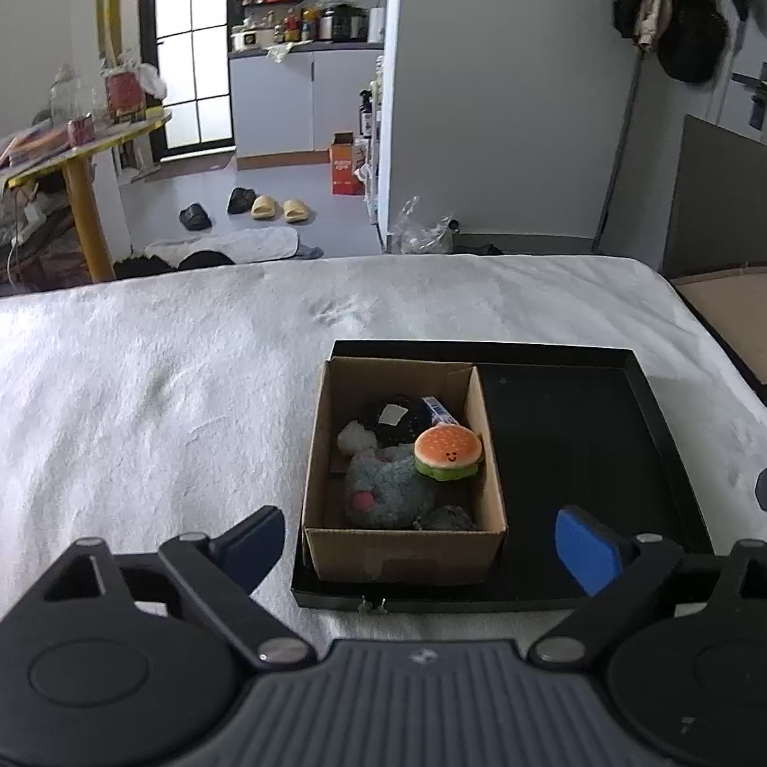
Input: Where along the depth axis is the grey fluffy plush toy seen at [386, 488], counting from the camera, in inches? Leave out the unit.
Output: 15.3
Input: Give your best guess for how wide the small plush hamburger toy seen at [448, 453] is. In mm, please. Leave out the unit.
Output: 59
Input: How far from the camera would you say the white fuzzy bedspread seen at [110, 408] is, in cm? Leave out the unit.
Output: 53.4
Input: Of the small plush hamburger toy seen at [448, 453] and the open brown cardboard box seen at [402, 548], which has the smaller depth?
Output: open brown cardboard box
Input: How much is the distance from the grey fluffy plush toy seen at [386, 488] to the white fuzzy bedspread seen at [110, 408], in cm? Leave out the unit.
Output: 41.7
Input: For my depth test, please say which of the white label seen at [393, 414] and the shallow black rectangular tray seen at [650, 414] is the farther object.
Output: shallow black rectangular tray
